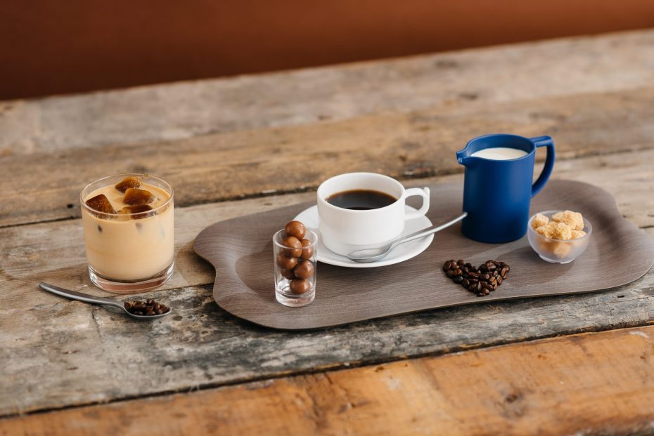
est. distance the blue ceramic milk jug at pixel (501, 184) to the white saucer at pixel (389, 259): 14.6 centimeters.
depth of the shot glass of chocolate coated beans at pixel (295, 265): 107.5 centimeters.
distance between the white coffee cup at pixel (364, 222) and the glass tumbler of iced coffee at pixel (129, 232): 22.9 centimeters.
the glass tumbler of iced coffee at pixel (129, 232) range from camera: 107.9 centimeters.
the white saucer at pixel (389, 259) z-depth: 112.4 centimeters.
